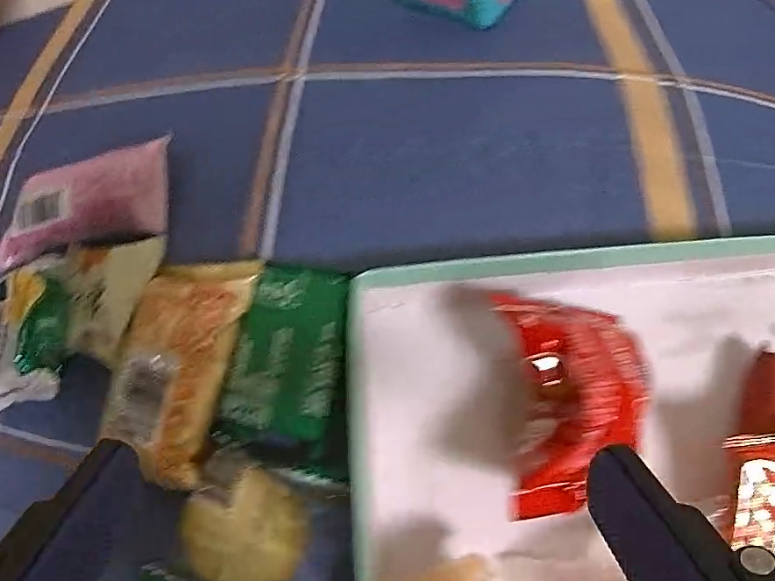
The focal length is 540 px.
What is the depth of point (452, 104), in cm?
28.6
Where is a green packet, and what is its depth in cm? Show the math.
Pixel: (279, 406)
Opposite edges: (280, 265), (280, 473)
Apparent size = 473 - 265 = 208 px
Actual size ≈ 8.5 cm
Distance from the camera = focal length * actual size / apparent size = 540 * 8.5 / 208 = 22.1 cm
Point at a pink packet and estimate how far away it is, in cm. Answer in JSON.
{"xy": [118, 193], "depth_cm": 25.0}
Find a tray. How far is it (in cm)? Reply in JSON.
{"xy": [435, 371], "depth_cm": 22.2}
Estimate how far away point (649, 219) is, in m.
0.243
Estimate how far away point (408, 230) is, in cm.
25.4
